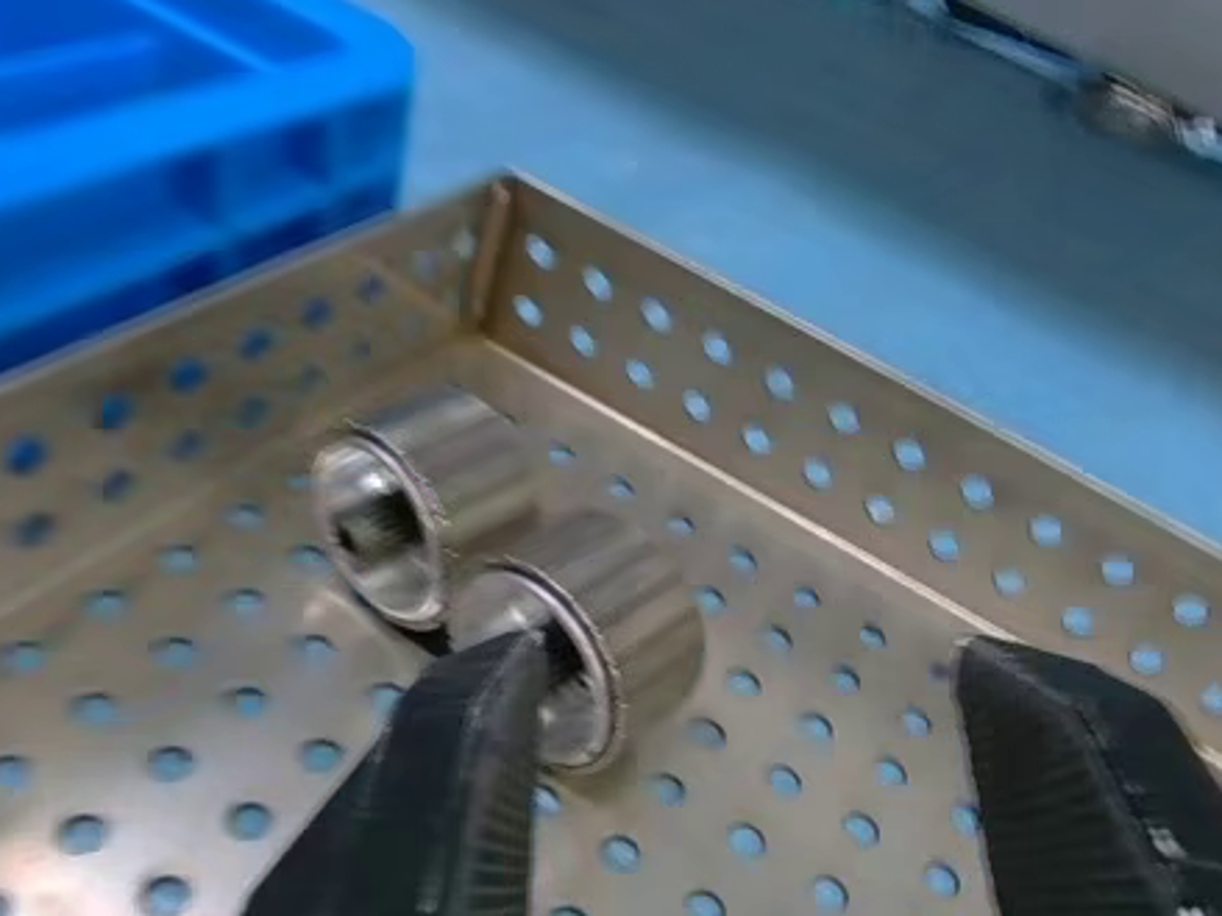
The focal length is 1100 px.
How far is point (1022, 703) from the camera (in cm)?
8.5
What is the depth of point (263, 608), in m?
0.18
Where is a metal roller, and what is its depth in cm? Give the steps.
Pixel: (585, 583)
Edge pixels: (519, 545), (654, 721)
Span in pixels = √((654 − 519)² + (721 − 545)²) = 222 px
Real span ≈ 3.5 cm
Depth = focal length × real span ÷ span in pixels = 1100 × 3.5 ÷ 222 = 17.3 cm
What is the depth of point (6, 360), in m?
0.16
